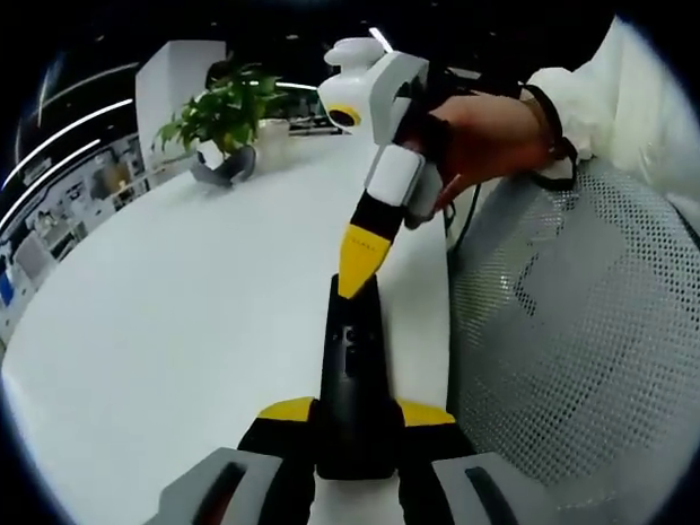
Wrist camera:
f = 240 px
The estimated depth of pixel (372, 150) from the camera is 30in.
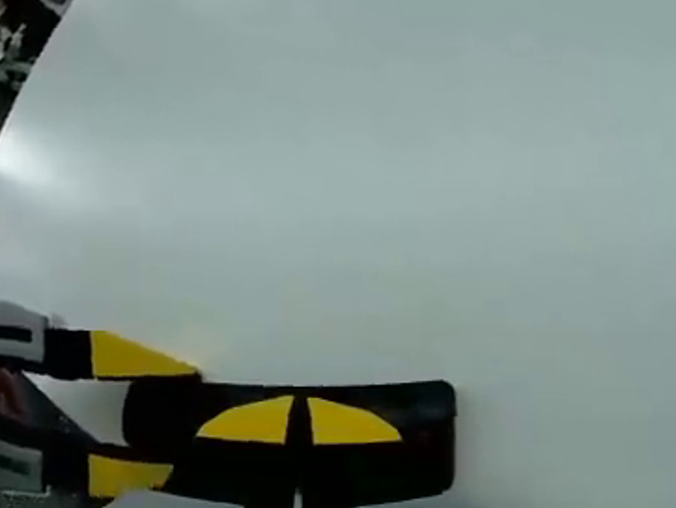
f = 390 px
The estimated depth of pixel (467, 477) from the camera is 4in.
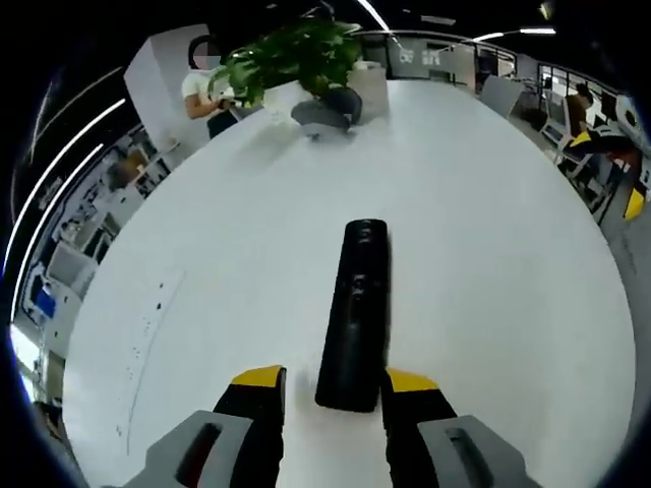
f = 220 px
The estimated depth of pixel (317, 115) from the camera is 12in.
